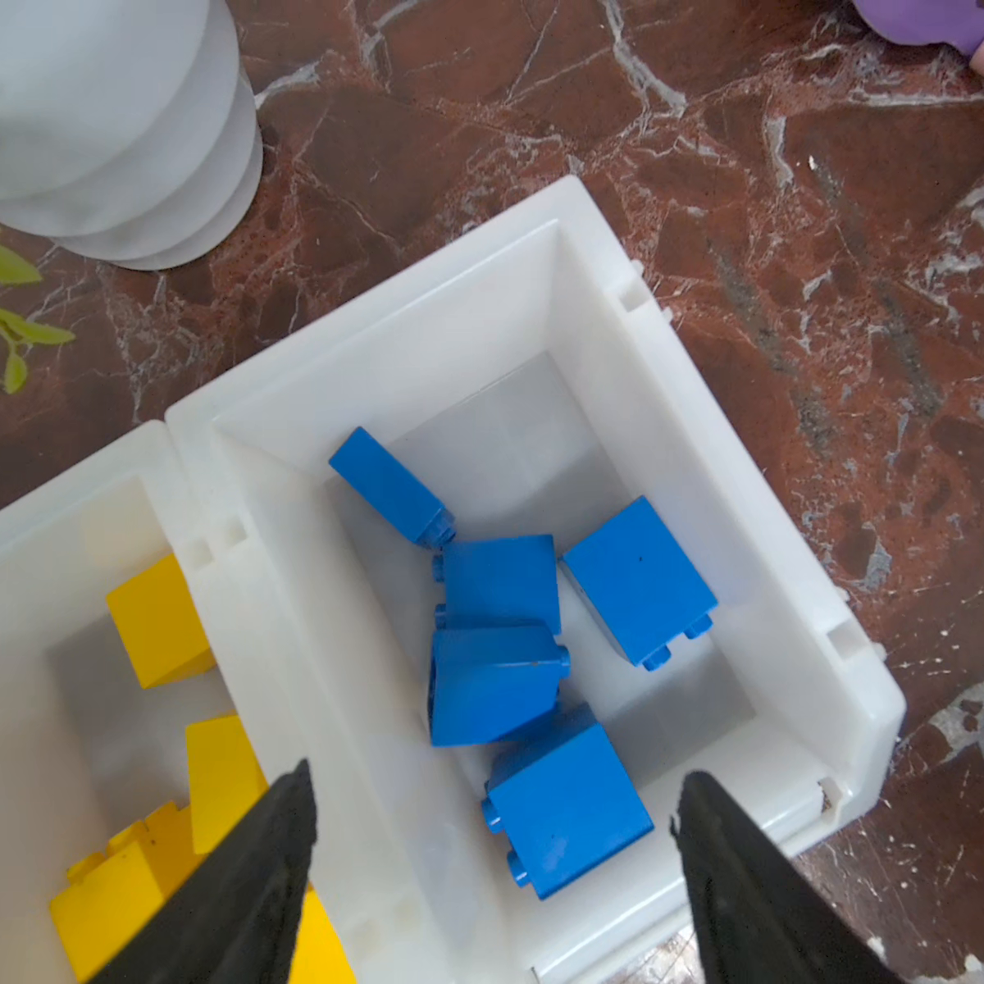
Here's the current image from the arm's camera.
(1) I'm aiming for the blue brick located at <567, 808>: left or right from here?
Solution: right
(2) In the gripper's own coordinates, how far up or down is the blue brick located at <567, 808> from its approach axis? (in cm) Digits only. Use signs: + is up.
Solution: -6.3
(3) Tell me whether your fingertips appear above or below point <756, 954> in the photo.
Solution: above
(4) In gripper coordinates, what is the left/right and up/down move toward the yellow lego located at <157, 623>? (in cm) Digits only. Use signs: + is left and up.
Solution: [10.7, -2.8]
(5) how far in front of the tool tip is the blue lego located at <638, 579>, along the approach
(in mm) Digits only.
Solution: 80
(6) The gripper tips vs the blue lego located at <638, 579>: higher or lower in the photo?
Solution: lower
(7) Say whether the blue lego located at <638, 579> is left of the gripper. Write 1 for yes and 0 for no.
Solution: 0
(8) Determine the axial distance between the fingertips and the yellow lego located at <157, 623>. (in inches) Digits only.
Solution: 3.2
